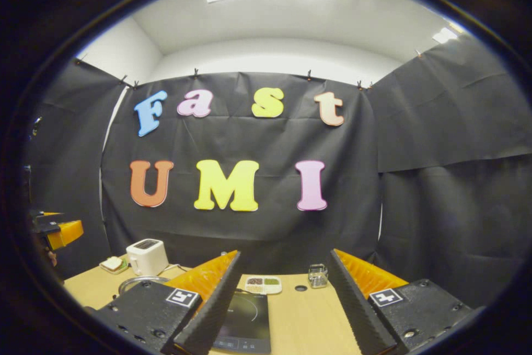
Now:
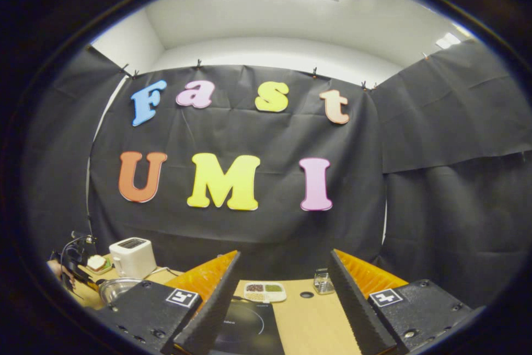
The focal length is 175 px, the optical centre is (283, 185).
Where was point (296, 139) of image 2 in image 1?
[292, 143]
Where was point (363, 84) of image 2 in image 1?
[358, 83]
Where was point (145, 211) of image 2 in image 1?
[156, 215]
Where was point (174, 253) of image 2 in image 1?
[185, 251]
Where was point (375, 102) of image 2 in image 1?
[371, 101]
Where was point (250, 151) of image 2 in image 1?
[250, 156]
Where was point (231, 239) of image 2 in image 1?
[235, 237]
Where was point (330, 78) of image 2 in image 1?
[325, 79]
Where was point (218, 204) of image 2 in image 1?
[222, 206]
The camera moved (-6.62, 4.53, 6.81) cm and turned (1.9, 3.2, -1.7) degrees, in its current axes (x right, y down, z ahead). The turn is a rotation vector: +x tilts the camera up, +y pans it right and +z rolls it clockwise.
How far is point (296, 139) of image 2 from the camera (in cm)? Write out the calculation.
Same point in image 1: (292, 143)
Lens distortion: too large to triangulate
Depth by eye ≈ 92.6 cm
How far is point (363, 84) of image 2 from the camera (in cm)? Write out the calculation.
Same point in image 1: (358, 83)
Lens distortion: too large to triangulate
Depth by eye ≈ 107.2 cm
